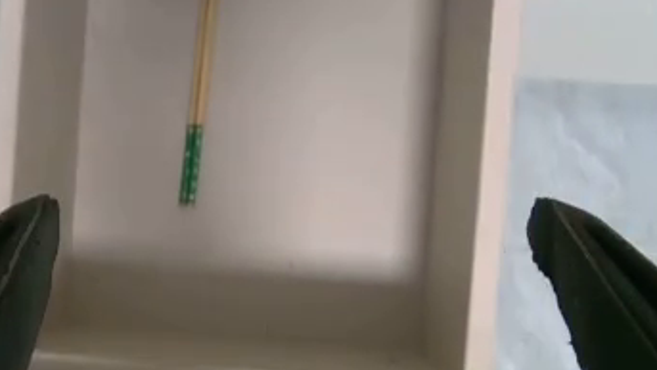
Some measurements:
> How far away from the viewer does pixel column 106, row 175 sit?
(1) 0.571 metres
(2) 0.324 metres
(1)
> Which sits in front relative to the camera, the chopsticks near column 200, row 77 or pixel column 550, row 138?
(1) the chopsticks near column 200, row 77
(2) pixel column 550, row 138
(1)
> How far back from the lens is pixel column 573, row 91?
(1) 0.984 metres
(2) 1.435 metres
(1)
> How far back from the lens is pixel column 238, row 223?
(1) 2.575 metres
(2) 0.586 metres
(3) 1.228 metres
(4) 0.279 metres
(2)
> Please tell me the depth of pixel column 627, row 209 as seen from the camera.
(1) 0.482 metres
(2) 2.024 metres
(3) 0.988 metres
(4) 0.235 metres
(3)
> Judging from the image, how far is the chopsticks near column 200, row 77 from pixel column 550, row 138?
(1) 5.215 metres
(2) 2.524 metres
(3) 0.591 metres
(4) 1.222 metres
(3)
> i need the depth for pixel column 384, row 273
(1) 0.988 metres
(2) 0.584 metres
(2)
